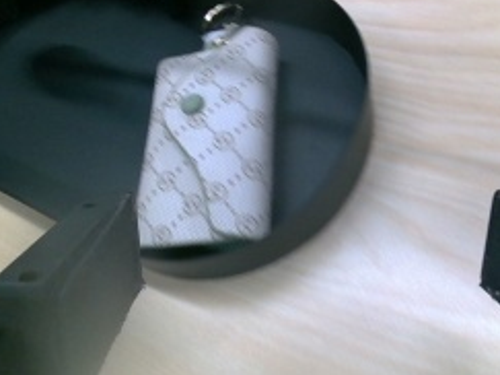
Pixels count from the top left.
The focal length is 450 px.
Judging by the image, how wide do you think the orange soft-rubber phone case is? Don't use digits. no orange soft-rubber phone case in view
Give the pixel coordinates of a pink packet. no pink packet in this image
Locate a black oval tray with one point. x=340, y=180
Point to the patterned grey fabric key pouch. x=208, y=149
